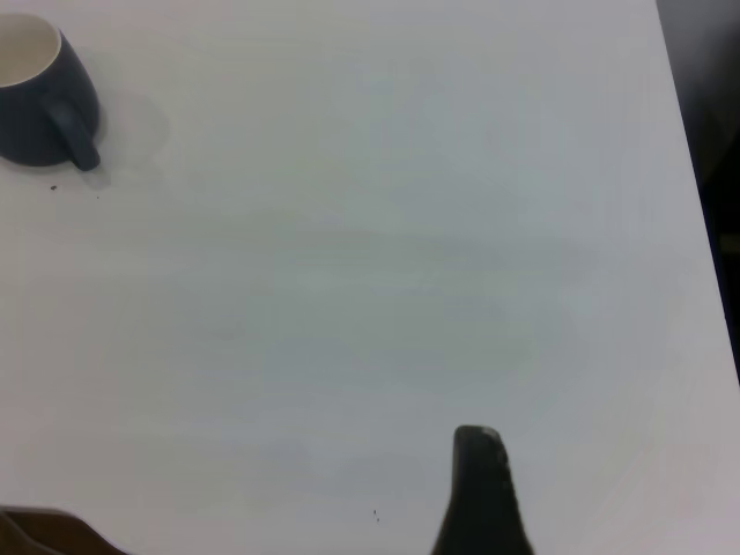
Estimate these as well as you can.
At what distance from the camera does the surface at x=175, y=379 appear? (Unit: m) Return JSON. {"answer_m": 0.482}
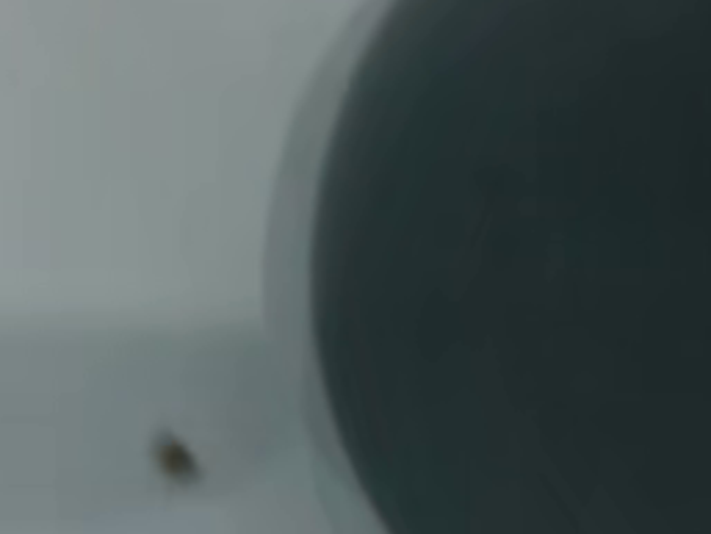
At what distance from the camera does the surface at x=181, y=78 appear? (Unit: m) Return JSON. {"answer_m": 0.185}
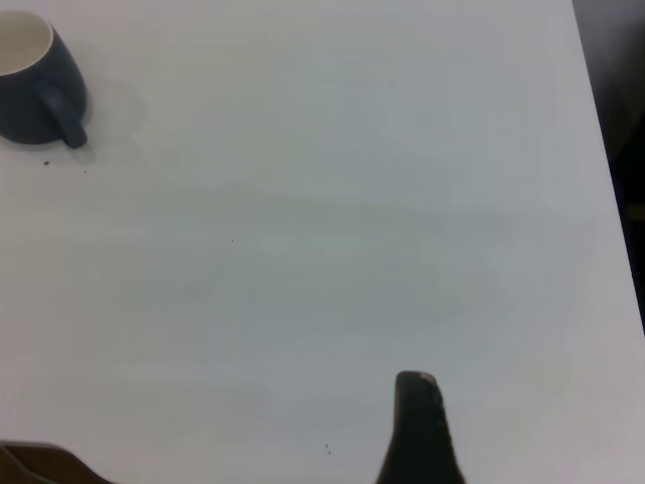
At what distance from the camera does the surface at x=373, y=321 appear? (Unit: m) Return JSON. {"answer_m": 0.491}
